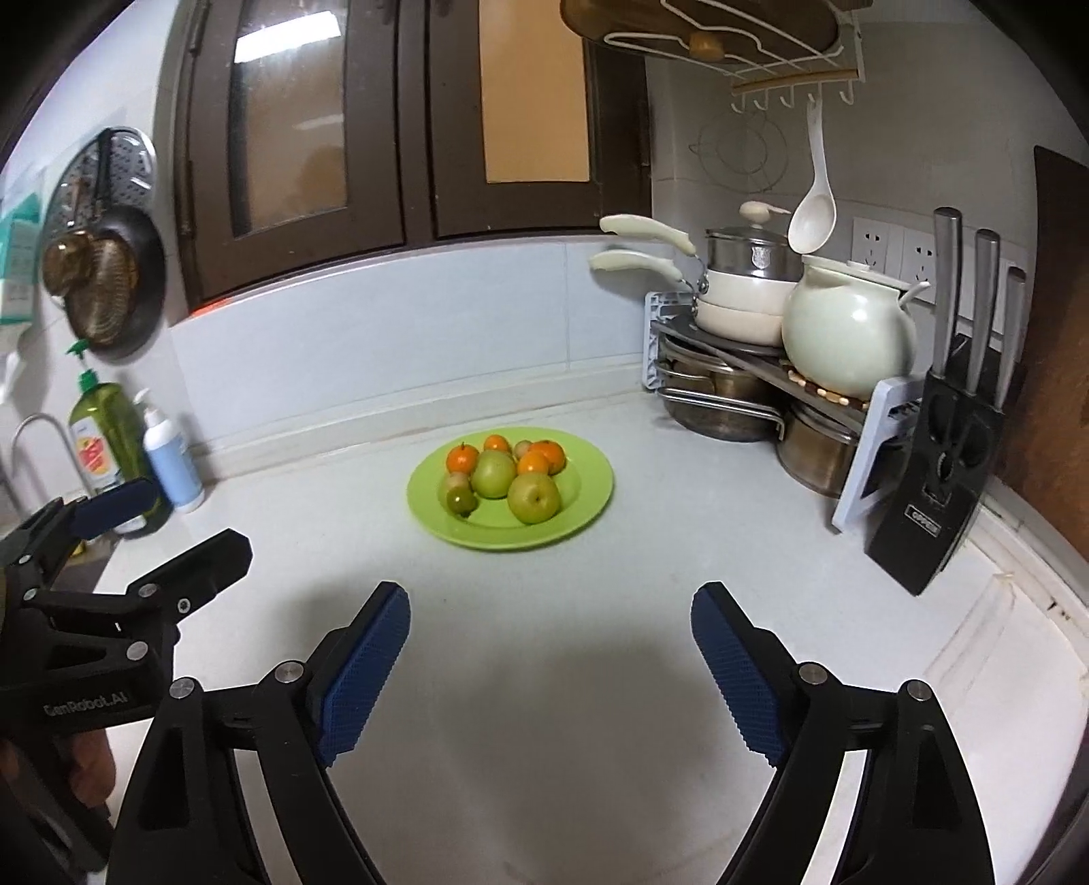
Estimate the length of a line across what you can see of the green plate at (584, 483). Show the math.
True size ≈ 21.9 cm
Edges: (407, 488), (612, 488)
Size in pixels = 612 - 407 = 205 px
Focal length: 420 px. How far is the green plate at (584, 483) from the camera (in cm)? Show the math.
Distance = focal length × true size / size in pixels = 420 × 21.9 / 205 = 44.9 cm
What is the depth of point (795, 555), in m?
0.349
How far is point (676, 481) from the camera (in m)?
0.462
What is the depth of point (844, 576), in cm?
31.7
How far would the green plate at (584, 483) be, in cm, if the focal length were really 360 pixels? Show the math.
Distance = focal length × true size / size in pixels = 360 × 21.9 / 205 = 38.5 cm
